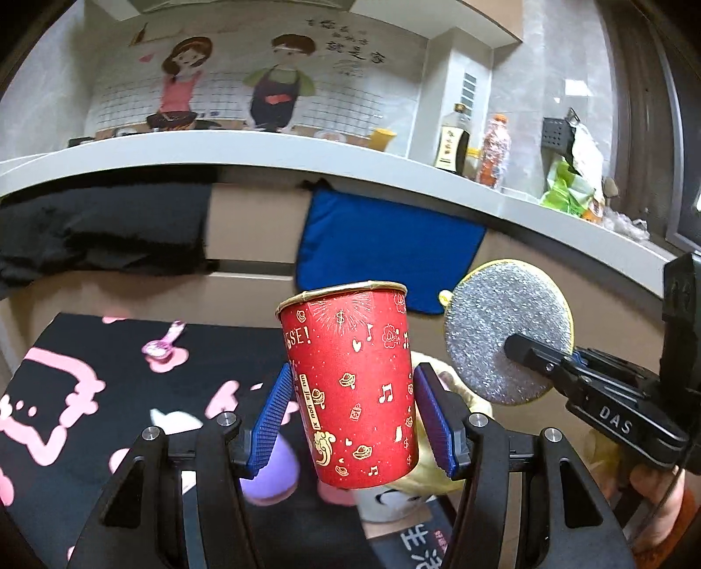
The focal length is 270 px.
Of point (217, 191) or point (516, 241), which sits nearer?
point (217, 191)

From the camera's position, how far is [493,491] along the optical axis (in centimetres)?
4.5

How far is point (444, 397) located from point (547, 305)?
4.21 inches

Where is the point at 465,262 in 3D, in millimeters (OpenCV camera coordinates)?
(240, -70, 533)

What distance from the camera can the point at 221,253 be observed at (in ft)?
1.315

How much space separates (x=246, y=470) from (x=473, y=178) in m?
0.886

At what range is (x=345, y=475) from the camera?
0.293ft

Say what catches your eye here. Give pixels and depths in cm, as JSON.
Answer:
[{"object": "red paper cup", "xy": [357, 385], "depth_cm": 9.2}, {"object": "pink spoon", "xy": [164, 344], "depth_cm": 34.8}]

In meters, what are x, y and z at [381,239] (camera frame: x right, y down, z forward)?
(0.052, -0.099, 0.461)

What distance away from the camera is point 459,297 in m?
0.184

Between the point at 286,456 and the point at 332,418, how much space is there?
8.84 inches

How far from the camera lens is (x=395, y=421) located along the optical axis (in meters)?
0.095

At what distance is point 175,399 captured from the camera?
0.282m

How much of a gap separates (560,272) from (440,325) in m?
0.305

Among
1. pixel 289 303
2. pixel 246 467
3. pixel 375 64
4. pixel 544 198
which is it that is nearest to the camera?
pixel 246 467

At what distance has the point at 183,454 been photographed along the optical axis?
61 mm

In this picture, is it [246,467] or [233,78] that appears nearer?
[246,467]

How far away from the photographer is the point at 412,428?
10.1cm
